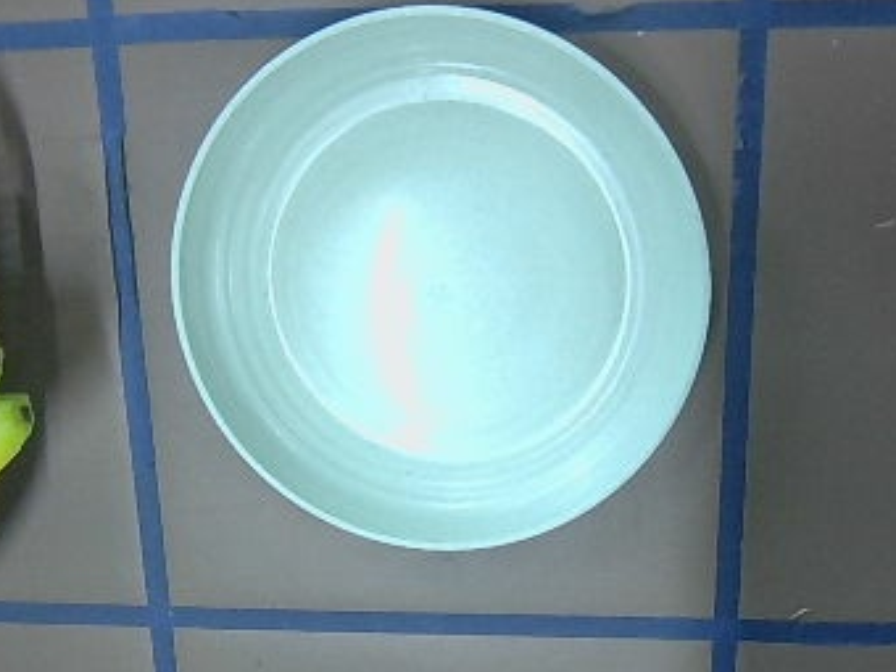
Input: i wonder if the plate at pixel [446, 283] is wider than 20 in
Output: no
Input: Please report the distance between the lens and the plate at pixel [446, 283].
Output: around 47 cm
